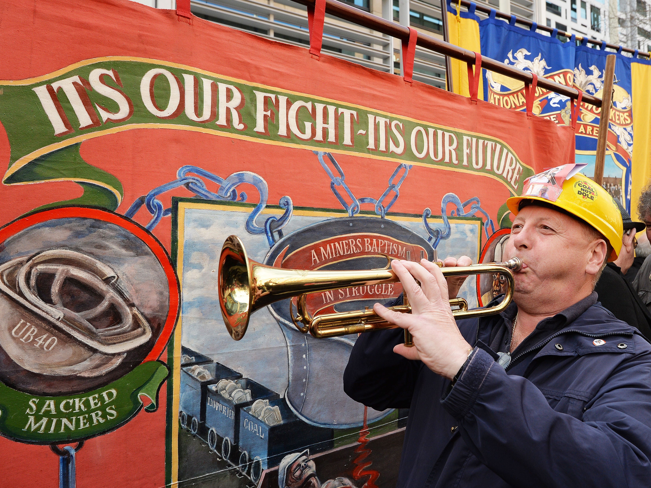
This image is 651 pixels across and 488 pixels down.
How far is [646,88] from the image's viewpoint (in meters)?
5.76

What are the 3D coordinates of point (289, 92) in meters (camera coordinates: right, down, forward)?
(-0.19, -0.80, 2.32)

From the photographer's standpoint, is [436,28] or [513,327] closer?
[513,327]

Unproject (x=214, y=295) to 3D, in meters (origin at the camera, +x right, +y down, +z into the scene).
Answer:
(-0.52, 0.24, 2.07)

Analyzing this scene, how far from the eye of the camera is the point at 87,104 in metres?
1.77

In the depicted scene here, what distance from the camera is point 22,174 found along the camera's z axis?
5.39 ft

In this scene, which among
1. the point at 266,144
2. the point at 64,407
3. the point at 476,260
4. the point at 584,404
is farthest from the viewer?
the point at 476,260

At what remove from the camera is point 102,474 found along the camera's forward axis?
5.80 ft

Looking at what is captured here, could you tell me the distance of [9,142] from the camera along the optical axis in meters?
1.62

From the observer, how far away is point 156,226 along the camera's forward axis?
6.32ft

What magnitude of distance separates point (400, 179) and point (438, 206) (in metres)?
0.39

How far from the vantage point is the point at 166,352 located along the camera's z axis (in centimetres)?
194

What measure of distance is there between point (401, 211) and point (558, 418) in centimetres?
171

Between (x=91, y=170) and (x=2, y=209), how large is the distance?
1.11ft

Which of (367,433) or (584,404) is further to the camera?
(367,433)

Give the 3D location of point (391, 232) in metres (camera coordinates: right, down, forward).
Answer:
(0.41, -0.07, 2.73)

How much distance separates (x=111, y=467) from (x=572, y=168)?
2.32 metres

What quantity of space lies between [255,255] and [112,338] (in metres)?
0.75

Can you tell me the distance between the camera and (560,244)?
187 centimetres

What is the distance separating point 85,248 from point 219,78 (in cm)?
98

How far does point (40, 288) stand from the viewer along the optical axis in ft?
5.50

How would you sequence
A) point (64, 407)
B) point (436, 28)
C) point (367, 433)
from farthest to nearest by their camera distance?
1. point (436, 28)
2. point (367, 433)
3. point (64, 407)
